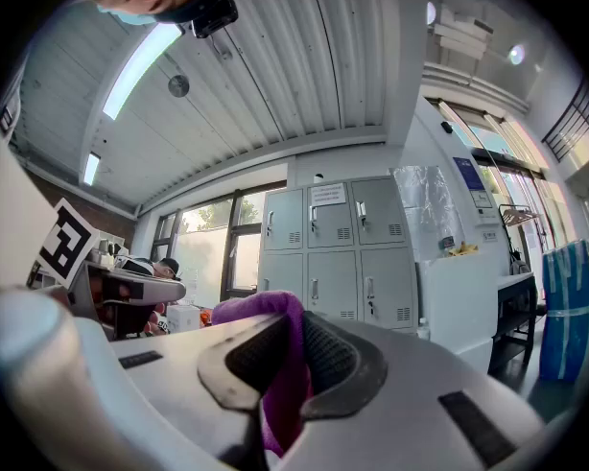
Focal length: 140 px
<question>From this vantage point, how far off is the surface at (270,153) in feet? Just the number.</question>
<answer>5.3</answer>
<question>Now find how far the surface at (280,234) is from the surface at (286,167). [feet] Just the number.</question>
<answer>3.8</answer>
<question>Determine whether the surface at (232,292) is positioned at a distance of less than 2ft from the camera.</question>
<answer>no</answer>
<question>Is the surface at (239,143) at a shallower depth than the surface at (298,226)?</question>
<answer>no</answer>
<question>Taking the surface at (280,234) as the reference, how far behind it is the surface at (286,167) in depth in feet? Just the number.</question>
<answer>2.6</answer>
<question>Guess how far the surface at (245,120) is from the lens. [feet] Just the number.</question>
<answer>4.3</answer>
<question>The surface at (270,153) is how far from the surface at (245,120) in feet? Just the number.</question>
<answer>1.6</answer>
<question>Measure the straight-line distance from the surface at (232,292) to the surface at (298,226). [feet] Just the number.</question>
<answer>4.4</answer>
